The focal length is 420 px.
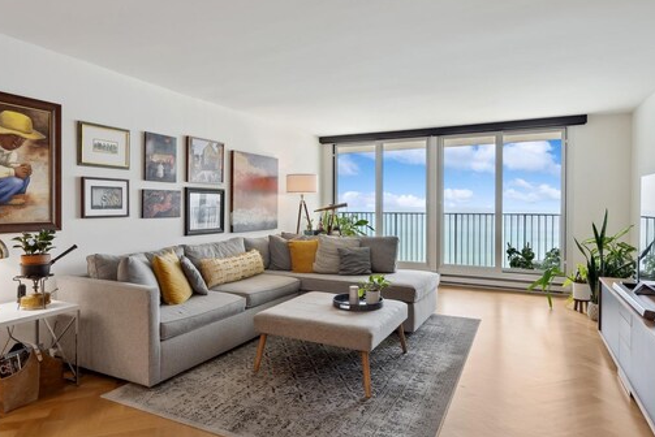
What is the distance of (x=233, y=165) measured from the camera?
5.13 metres

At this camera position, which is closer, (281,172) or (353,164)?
(281,172)

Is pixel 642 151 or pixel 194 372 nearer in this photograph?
pixel 194 372

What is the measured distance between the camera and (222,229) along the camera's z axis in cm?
495

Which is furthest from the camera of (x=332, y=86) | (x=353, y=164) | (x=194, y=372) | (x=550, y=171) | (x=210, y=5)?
(x=353, y=164)

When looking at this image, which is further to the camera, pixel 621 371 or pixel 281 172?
pixel 281 172

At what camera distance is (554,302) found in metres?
5.41

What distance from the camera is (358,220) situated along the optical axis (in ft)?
22.8

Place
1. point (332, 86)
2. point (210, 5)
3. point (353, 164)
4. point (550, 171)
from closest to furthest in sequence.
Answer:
point (210, 5), point (332, 86), point (550, 171), point (353, 164)

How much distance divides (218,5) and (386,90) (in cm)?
227

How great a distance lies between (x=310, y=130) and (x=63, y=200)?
418 centimetres

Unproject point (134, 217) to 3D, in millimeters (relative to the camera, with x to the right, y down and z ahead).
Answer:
(-1824, -1, 3890)

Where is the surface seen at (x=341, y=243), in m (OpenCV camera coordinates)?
(0.16, 0.30, 4.87)

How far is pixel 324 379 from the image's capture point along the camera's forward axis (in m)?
2.91

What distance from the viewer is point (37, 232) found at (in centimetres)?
308

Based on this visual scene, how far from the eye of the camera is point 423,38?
304cm

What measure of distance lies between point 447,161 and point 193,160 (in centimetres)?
396

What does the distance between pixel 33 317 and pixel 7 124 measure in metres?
1.38

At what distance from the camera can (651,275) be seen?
3074 millimetres

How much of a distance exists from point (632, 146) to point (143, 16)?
576cm

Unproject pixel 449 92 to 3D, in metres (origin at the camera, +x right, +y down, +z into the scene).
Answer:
(1.29, -1.32, 4.52)

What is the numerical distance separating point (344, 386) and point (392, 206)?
4.63m

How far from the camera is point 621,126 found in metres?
5.55
